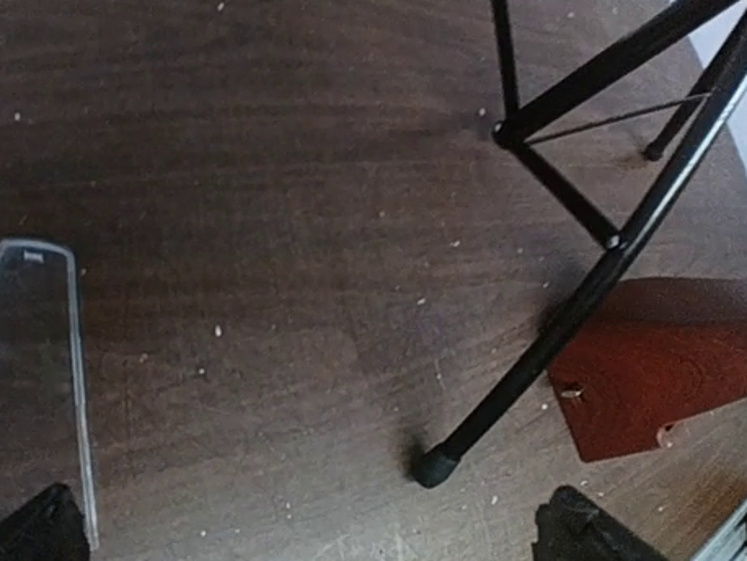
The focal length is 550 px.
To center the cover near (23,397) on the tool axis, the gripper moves 13.0 cm left and 6.8 cm down.
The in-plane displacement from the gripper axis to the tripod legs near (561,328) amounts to 11.4 cm right and 4.4 cm down.
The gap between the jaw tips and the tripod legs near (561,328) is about 18.0 cm.
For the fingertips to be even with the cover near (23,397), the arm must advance 10.7 cm.
